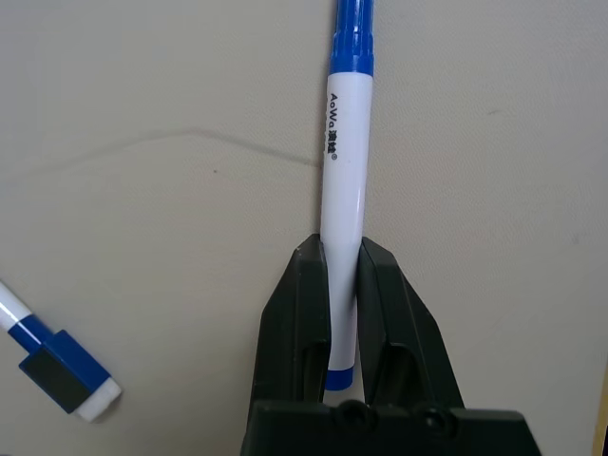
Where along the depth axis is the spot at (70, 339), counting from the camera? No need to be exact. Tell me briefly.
Depth: 14 centimeters.
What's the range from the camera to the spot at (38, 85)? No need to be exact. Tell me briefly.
Close to 12 centimeters.
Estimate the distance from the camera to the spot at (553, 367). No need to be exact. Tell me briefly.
I'd estimate 14 centimeters.
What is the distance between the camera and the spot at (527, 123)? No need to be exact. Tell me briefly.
Depth: 13 centimeters.
